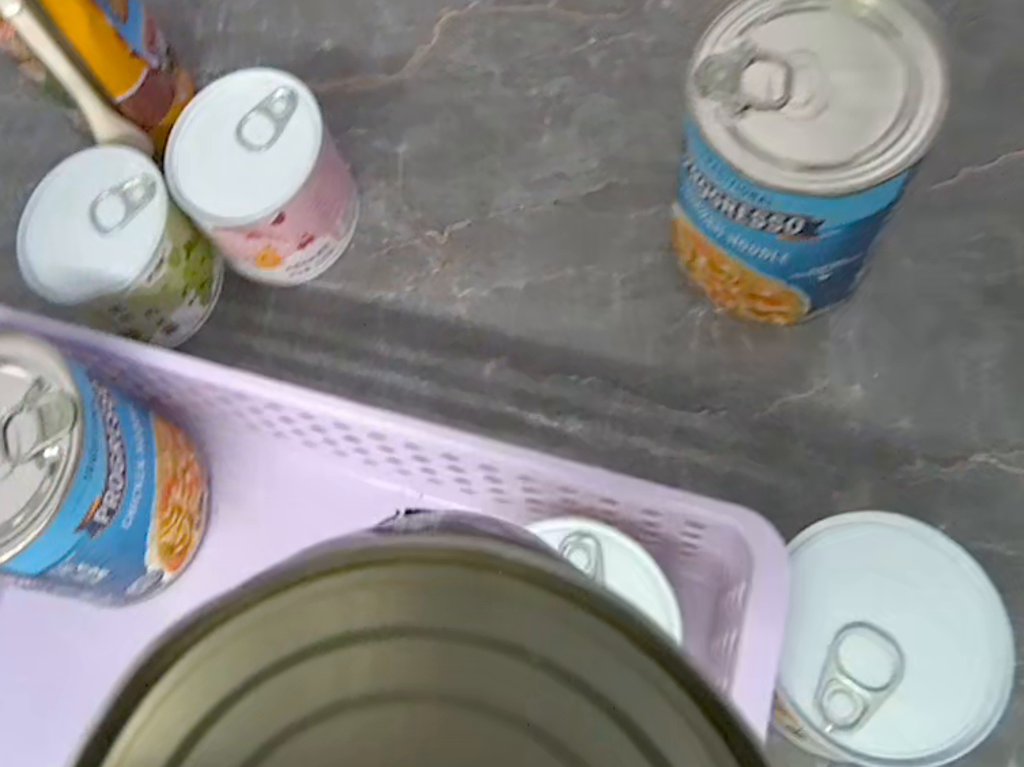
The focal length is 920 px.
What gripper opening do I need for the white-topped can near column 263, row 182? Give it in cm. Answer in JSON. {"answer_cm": 7.0}
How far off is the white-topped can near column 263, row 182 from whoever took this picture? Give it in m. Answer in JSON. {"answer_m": 0.404}
